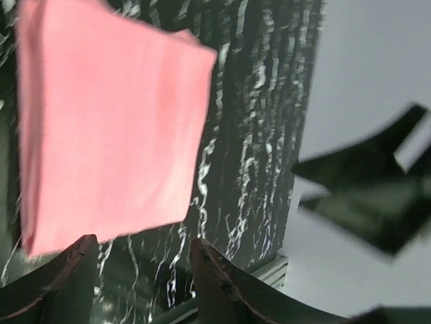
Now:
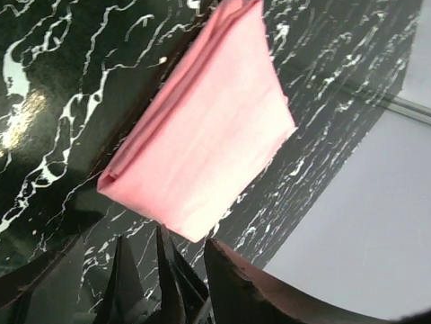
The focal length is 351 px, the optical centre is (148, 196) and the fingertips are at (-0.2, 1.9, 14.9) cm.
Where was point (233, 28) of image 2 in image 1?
[43, 28]
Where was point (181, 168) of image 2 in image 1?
[101, 181]
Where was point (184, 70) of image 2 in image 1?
[27, 99]
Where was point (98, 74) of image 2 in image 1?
out of view
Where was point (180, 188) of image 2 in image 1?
[114, 197]
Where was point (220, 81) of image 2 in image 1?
[76, 81]
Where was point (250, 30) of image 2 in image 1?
[67, 13]
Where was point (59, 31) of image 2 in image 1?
out of view
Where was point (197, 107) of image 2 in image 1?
[67, 124]
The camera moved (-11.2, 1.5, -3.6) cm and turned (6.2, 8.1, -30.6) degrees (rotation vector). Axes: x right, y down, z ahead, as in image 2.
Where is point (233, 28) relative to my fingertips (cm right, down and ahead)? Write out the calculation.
In image 1: (43, 28)
Lens distortion: small
Without the rotation = (43, 28) rotated by (-6.2, -8.1, 30.6) degrees = (87, 25)
Shift in x = 87 - 233 = -146 px
Pixels from centre = 87 - 148 = -61 px
Depth = (focal length * move right - pixels from centre * move ahead) / shift = (351 * (-11.2) - (-61) * (-3.6)) / (-146) = (-3931.2 - 219.6) / (-146) = -4150.8 / (-146) = 28.4 cm
Right of the camera = (x - centre x) * depth / focal length = (233 - 148) * 28.4 / 351 = 6.9 cm
Down from the camera = (y - centre y) * depth / focal length = (28 - 196) * 28.4 / 351 = -13.6 cm
Offset = (right, down, depth) - fingertips = (6.9, -13.6, 28.4) - (-0.2, 1.9, 14.9) = (7.1, -15.5, 13.5) cm
Would the fingertips close on that exact spot? no
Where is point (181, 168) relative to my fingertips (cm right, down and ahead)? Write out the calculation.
In image 1: (101, 181)
Lens distortion: small
Without the rotation = (101, 181) rotated by (-6.2, -8.1, 30.6) degrees = (56, 182)
Shift in x = 56 - 181 = -125 px
Pixels from centre = 56 - 148 = -92 px
Depth = (focal length * move right - pixels from centre * move ahead) / shift = (351 * (-11.2) - (-92) * (-3.6)) / (-125) = (-3931.2 - 331.2) / (-125) = -4262.4 / (-125) = 34.1 cm
Right of the camera = (x - centre x) * depth / focal length = (181 - 148) * 34.1 / 351 = 3.2 cm
Down from the camera = (y - centre y) * depth / focal length = (168 - 196) * 34.1 / 351 = -2.7 cm
Offset = (right, down, depth) - fingertips = (3.2, -2.7, 34.1) - (-0.2, 1.9, 14.9) = (3.4, -4.6, 19.2) cm
Would the fingertips close on that exact spot? no
